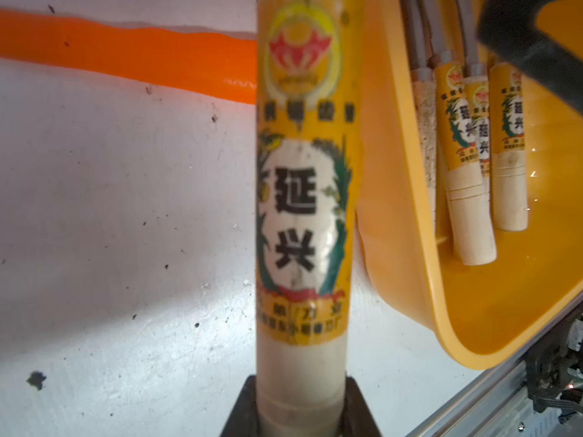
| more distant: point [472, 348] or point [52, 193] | Point [472, 348]. |
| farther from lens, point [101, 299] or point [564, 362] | Point [564, 362]. |
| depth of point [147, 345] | 14 centimeters. |
